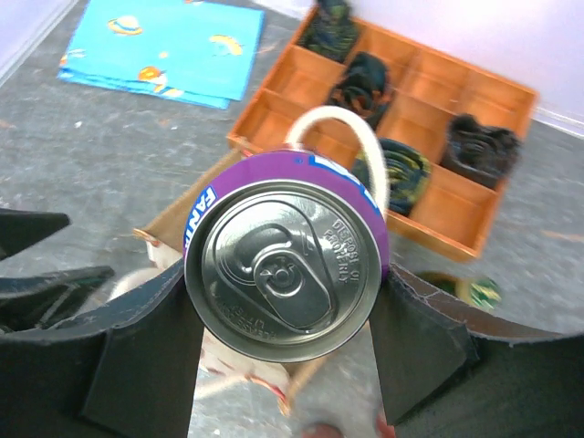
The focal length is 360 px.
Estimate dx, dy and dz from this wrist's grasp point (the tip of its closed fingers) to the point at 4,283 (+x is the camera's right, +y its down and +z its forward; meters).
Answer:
(-0.194, 0.026, 0.091)

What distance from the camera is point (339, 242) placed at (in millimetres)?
104

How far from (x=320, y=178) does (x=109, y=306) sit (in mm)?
65

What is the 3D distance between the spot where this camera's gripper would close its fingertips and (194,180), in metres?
0.378

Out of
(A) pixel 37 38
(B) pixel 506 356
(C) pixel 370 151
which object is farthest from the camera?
(A) pixel 37 38

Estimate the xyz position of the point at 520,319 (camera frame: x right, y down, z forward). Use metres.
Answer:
(0.286, 0.125, 0.441)

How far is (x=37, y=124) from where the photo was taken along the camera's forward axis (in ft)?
1.712

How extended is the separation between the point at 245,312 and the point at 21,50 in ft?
2.242

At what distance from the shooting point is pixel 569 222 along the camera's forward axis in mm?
479

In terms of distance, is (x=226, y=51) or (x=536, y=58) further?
(x=226, y=51)

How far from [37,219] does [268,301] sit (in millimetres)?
328

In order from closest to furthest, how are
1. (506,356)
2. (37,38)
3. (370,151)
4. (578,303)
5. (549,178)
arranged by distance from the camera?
(506,356) < (370,151) < (578,303) < (549,178) < (37,38)

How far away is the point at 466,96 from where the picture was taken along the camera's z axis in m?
0.516

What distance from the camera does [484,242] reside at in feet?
1.543

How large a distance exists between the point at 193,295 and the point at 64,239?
45.5 cm

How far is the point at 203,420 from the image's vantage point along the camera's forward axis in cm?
40.8

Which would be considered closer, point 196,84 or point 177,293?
point 177,293

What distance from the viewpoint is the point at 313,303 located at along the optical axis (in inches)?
4.14

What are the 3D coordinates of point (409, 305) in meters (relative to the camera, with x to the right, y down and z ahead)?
(0.031, 0.022, 0.094)

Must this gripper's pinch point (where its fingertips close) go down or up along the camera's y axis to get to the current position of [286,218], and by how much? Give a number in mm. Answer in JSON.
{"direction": "up", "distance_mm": 17}

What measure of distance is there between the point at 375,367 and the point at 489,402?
39.8 centimetres

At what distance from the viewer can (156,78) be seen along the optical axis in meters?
0.532

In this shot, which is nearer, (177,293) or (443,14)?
(177,293)

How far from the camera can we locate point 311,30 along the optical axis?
0.508 metres

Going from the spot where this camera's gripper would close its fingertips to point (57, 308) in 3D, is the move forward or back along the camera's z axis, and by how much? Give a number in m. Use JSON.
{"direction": "forward", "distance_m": 0.127}

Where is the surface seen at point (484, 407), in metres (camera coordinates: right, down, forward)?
(0.034, 0.033, 0.063)

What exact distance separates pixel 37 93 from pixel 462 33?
2.044 feet
